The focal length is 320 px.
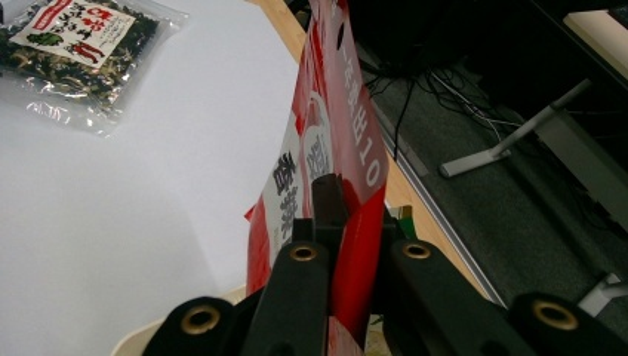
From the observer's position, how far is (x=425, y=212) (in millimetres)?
506

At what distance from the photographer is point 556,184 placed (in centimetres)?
171.7

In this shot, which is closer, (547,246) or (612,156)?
(612,156)

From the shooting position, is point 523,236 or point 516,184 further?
point 516,184

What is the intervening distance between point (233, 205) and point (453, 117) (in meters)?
1.637

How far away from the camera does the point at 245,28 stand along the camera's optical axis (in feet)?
1.863

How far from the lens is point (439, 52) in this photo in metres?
1.702

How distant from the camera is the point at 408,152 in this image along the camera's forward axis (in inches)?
59.39

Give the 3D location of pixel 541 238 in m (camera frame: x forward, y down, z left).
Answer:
(1.489, 0.280, -1.061)

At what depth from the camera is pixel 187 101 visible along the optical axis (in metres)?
0.452

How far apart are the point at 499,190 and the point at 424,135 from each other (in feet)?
1.478

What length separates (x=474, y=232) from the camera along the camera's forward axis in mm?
1390

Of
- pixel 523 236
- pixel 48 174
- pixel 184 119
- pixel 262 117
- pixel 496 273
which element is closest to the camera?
pixel 48 174

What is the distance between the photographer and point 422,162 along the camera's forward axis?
1.506 metres

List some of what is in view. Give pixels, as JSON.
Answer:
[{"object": "red packet", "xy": [326, 140]}]

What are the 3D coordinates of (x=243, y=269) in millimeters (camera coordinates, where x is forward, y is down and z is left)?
(361, 102, 78)

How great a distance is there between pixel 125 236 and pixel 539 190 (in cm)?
189.6

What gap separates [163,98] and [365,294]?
452 millimetres
